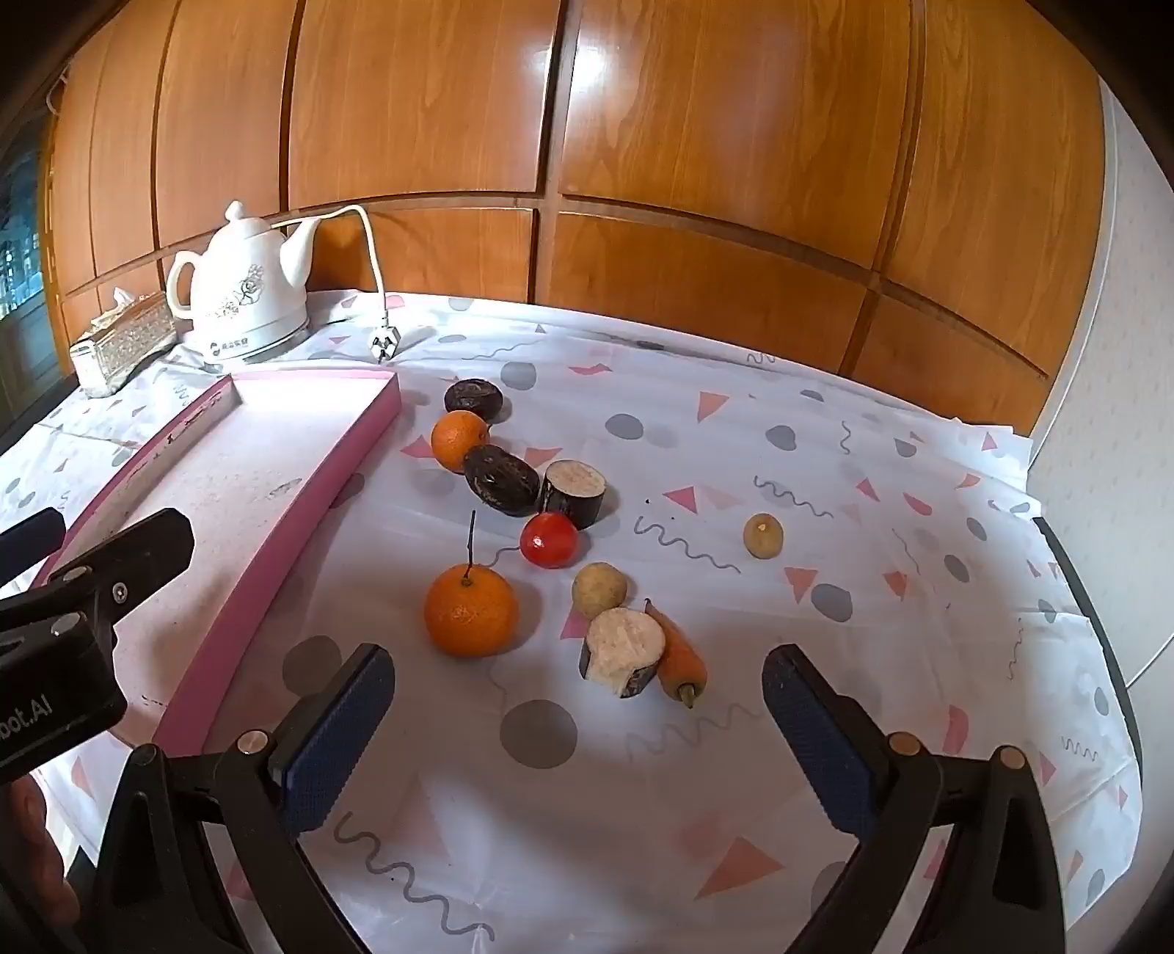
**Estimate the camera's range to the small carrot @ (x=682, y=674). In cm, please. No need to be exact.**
18 cm

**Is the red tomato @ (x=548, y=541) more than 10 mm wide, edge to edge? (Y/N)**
Y

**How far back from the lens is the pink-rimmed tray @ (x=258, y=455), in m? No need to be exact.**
0.27 m

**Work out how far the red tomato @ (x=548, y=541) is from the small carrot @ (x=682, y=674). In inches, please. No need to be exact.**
4 in

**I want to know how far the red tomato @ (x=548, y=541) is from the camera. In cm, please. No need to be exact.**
23 cm

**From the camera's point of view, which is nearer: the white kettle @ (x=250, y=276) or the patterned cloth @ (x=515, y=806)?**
the patterned cloth

